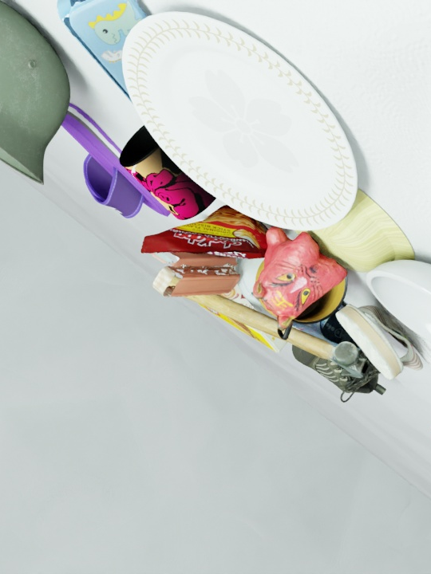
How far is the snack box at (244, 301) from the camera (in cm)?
121.2
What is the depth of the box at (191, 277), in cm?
95.4
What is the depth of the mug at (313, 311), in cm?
91.8
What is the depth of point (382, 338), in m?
0.89
